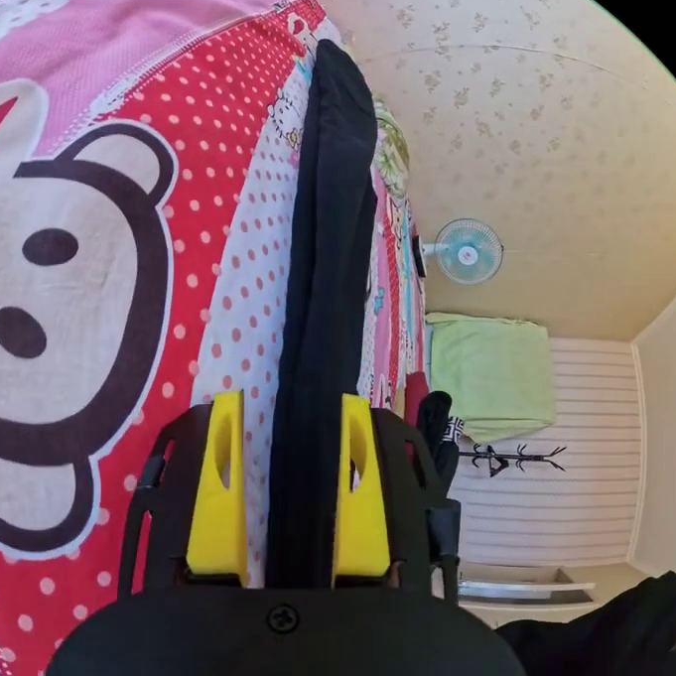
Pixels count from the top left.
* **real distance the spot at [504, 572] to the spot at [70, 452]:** 286.3 centimetres.
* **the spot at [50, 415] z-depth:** 6.0 centimetres.
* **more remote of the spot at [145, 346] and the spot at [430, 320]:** The spot at [430, 320].
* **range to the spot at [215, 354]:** 14.4 centimetres.
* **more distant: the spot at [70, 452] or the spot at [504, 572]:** The spot at [504, 572].
